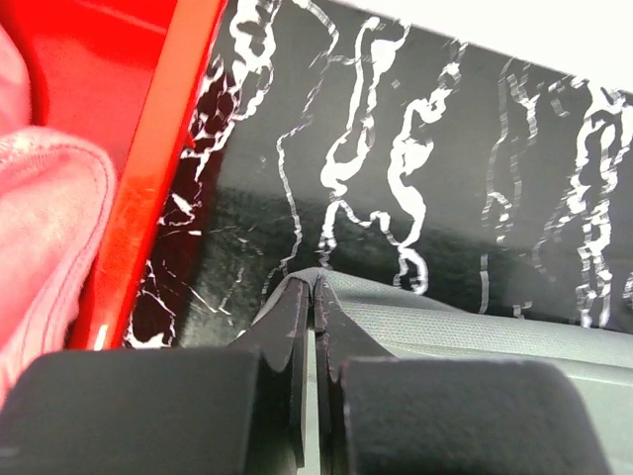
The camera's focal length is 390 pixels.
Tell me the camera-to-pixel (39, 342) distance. Depth: 4 inches.
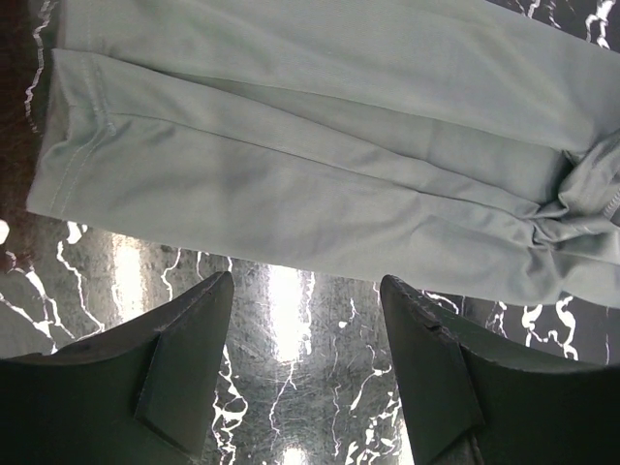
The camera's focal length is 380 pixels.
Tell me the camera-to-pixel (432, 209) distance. Depth: 12 inches.
